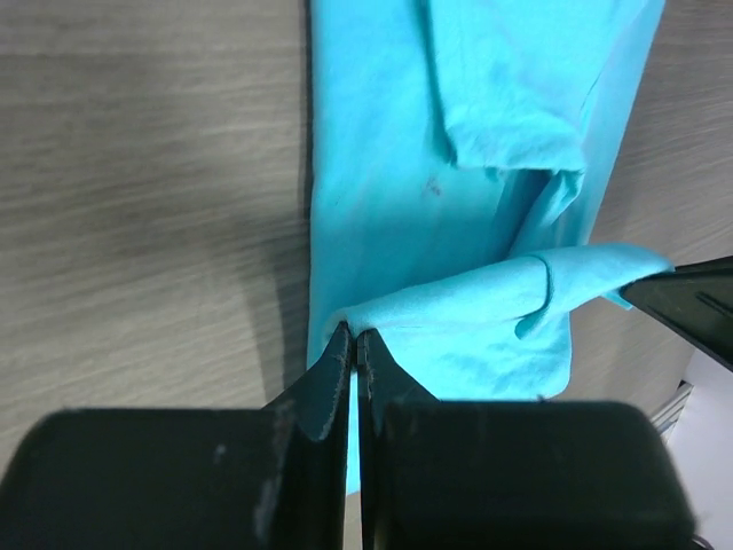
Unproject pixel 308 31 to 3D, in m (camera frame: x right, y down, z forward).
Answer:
(-0.020, -0.084, 0.152)

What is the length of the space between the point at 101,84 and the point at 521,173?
19.2cm

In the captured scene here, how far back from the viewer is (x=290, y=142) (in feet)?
0.540

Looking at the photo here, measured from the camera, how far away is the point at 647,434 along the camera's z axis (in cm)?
3.4

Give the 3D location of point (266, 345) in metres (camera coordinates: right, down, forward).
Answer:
(-0.044, 0.030, 0.196)

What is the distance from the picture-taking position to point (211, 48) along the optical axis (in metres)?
0.138

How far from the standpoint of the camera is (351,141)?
0.174 meters

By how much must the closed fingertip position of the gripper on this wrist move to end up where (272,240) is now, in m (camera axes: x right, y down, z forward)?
(-0.034, -0.033, 0.027)

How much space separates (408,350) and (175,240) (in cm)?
12.4

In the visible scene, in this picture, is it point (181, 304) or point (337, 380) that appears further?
point (181, 304)

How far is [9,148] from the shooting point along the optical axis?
0.120 m

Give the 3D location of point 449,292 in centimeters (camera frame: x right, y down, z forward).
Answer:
(3.3, 0.6, 18.1)

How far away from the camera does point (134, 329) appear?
159 mm

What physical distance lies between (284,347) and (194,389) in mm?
41

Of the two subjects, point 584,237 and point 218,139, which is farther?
point 584,237

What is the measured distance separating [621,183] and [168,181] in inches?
11.89

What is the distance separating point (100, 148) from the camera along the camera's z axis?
131 mm

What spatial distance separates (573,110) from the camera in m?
0.231

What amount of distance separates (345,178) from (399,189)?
29 mm

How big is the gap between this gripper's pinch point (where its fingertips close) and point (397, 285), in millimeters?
72

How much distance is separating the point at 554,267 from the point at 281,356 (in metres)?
0.135

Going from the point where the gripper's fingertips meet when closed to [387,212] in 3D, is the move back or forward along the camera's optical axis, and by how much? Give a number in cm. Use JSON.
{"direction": "forward", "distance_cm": 5.0}

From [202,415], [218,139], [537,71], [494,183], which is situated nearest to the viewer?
[202,415]

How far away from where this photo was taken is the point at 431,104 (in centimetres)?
19.1

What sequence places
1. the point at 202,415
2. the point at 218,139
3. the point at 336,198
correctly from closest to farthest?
1. the point at 202,415
2. the point at 218,139
3. the point at 336,198

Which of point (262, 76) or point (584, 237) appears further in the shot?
point (584, 237)

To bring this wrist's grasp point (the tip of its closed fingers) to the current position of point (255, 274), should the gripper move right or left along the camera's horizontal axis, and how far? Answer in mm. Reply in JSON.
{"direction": "left", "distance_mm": 41}
